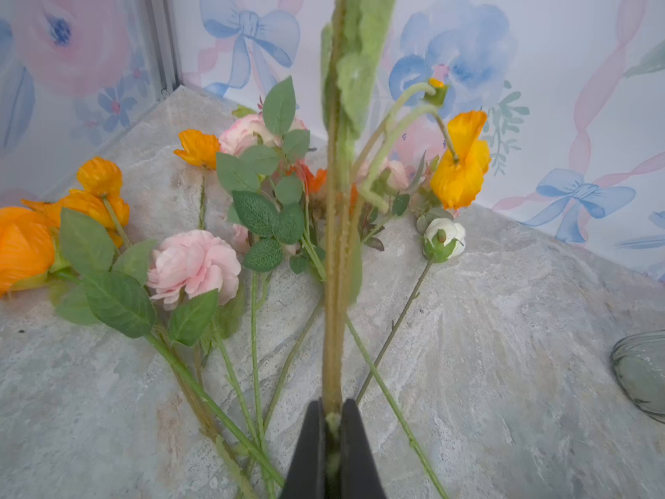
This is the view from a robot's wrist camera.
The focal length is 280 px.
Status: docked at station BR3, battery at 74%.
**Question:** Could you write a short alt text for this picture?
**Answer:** A gripper holds a stem above a grey surface scattered with pink, orange and white flowers.

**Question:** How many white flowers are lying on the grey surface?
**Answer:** Just one

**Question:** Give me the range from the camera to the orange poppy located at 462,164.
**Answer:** The photo places the orange poppy located at 462,164 at a depth of 9.2 inches.

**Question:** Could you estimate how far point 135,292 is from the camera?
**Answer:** From the viewpoint of this photo, point 135,292 is 8.5 inches away.

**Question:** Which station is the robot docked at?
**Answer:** It is docked at station BR3.

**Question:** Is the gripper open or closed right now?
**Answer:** The gripper is closed around a stem.

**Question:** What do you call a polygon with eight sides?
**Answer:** A polygon with eight sides is called an octagon.

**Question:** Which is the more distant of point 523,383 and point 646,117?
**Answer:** Between point 523,383 and point 646,117, the one lying at greater depth is point 646,117.

